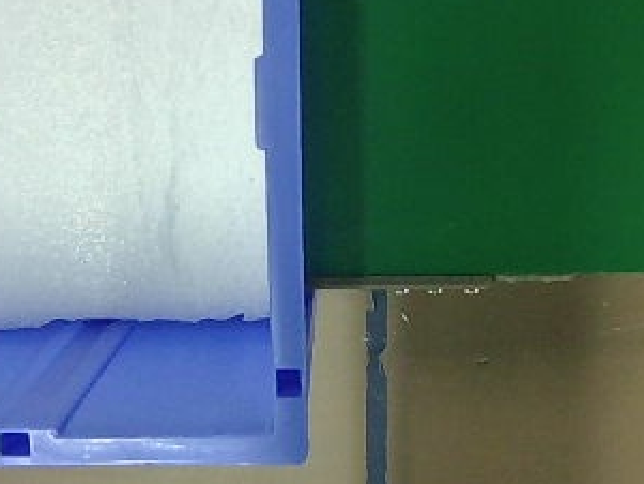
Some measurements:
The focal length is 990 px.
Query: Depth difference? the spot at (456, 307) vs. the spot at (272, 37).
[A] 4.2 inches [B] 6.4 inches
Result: B
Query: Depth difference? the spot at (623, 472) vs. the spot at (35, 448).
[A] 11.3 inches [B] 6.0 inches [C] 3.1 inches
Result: B
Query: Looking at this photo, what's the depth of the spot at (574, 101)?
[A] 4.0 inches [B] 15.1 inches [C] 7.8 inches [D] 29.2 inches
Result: B
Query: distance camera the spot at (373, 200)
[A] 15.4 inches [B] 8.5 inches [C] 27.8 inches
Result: A
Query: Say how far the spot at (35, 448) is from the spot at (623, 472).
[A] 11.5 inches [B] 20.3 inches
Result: A
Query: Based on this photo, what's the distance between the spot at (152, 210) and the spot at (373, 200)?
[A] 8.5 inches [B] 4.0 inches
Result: B
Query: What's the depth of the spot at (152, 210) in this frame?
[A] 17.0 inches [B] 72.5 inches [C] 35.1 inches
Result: A
